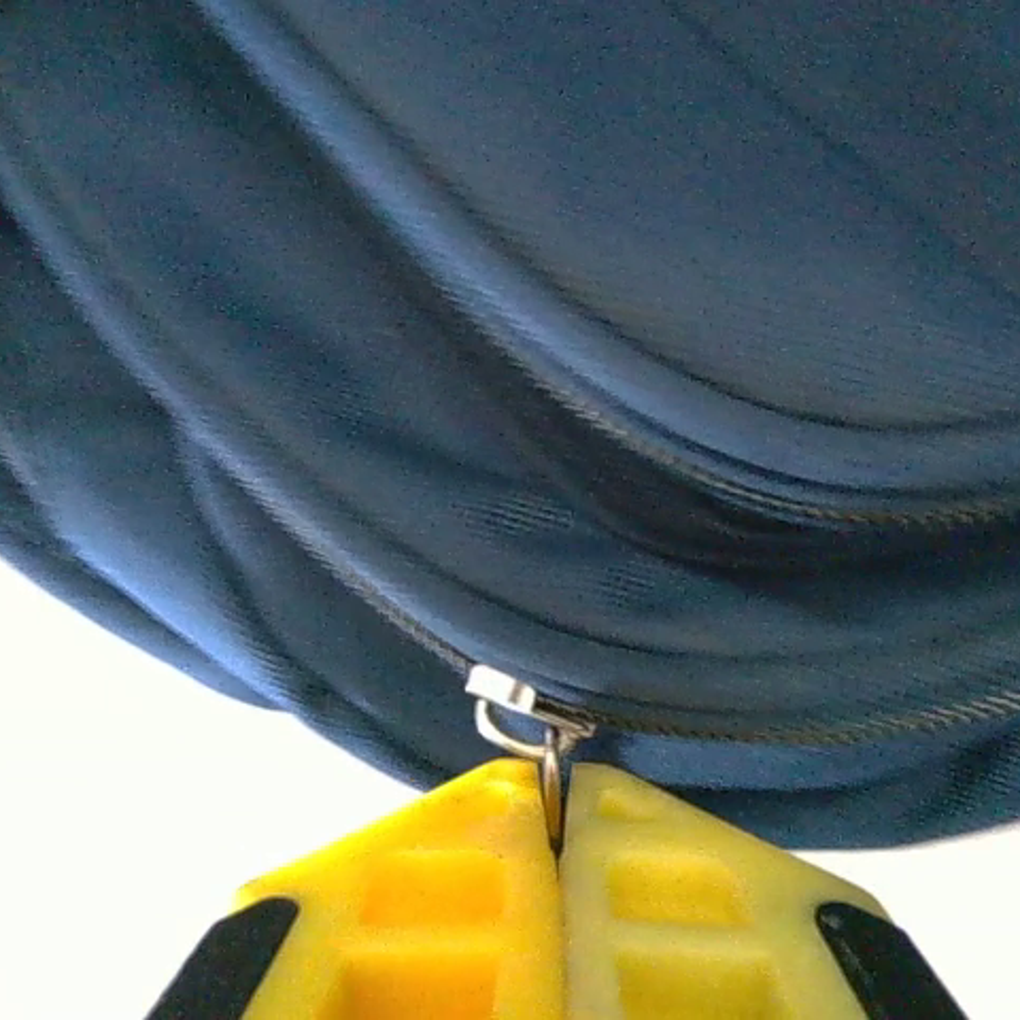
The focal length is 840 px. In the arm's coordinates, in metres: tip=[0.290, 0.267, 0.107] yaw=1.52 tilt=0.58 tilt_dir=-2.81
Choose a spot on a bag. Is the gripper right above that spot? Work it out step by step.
Bag: at (736, 372)
Going straight down, the gripper lands at: (654, 690)
Gap right in the picture ≈ 0.020 m
Gap up in the picture ≈ 0.049 m
Picture right, in the arm's axes = (cos(yaw), sin(yaw)) = (cos(1.52), sin(1.52)) = (0.051, 0.999)
Picture up, in the arm's axes = (-sin(yaw), cos(yaw)) = (-0.999, 0.051)
Move = gap right × picture right + gap up × picture up = 0.020 × (0.051, 0.999) + 0.049 × (-0.999, 0.051) = (-0.048, 0.022) m
Goal = tip + move = (0.290, 0.267) + (-0.048, 0.022) = (0.242, 0.289) m
Distance to move = √((-0.048)² + 0.022²) = 0.053 m
Lined up (within 0.02 m)? 0.053 ≥ 0.02, so no
